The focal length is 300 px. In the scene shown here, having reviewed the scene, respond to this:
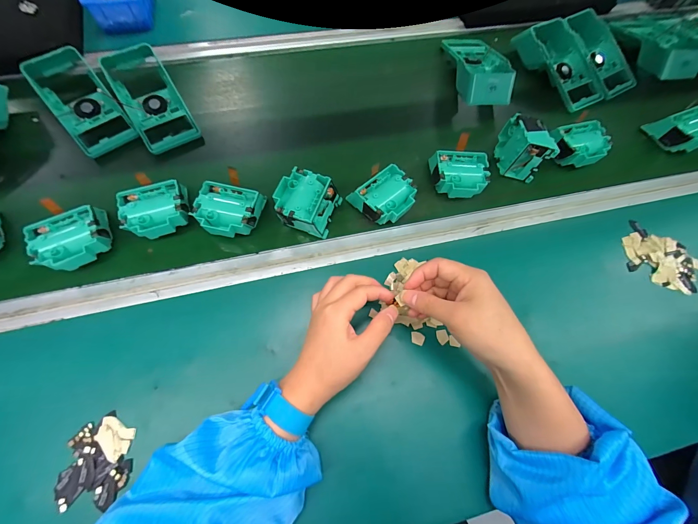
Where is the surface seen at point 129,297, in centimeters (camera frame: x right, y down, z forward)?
(-27.1, 4.3, 37.1)

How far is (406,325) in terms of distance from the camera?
0.38 meters

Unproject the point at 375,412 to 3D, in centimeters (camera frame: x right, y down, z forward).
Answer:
(3.1, 17.5, 35.0)

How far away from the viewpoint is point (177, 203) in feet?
1.26

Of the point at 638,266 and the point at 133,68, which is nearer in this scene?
the point at 638,266

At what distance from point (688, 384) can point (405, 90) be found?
0.61 metres

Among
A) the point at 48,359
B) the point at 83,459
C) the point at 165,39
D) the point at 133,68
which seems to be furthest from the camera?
the point at 165,39

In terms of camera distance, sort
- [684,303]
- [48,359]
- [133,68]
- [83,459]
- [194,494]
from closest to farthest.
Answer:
1. [194,494]
2. [83,459]
3. [48,359]
4. [684,303]
5. [133,68]

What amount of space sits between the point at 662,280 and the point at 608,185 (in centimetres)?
15.7

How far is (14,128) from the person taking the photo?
1.579 ft

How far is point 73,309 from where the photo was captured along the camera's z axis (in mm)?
363

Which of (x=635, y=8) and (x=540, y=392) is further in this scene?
(x=635, y=8)

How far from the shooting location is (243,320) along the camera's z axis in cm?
37.1

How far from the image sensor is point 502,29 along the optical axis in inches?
22.94

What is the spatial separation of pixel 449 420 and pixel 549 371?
0.13 m

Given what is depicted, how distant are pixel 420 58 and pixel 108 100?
0.54 metres

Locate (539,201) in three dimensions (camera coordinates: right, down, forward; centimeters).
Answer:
(29.1, -9.2, 45.8)

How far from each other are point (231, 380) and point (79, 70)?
58.9cm

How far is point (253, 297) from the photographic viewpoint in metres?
0.38

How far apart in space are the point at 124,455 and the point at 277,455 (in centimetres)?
17.7

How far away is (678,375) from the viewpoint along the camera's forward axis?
0.40 m

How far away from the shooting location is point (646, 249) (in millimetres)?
426
